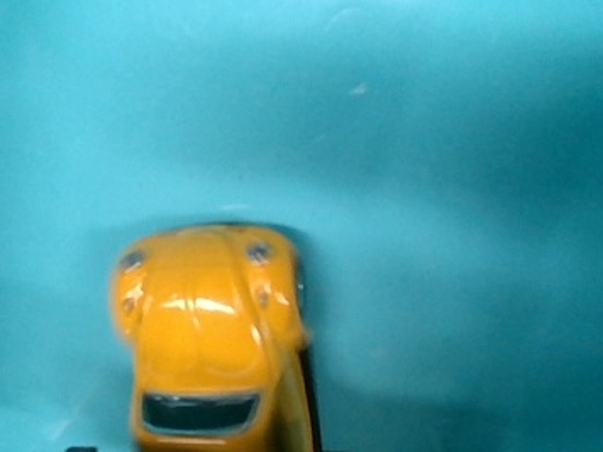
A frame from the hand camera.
Q1. Which sits further from the lens, the car at x=210, y=405 or the surface at x=429, y=280?
A1. the surface at x=429, y=280

Q2. From this vantage point, how far off is the surface at x=361, y=114?
A2. 6.4 inches

Q3. Is the surface at x=339, y=237 or is the surface at x=160, y=449 the farther one from the camera?
A3. the surface at x=339, y=237

Q4. Which one is closer to the lens, the surface at x=307, y=444 or the surface at x=78, y=352, in this image?
A4. the surface at x=307, y=444

